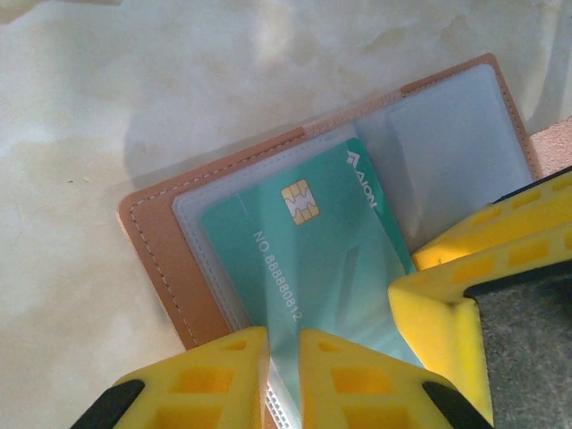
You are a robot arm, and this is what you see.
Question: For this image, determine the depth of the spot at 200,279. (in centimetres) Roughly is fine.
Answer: 9 centimetres.

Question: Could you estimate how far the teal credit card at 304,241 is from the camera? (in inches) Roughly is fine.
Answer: Somewhere near 4 inches.

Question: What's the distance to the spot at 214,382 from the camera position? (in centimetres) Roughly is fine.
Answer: Somewhere near 7 centimetres.

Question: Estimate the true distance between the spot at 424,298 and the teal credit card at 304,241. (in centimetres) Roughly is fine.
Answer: About 3 centimetres apart.

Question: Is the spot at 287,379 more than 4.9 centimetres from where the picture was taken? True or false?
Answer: True

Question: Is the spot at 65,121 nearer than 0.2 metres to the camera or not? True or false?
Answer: True

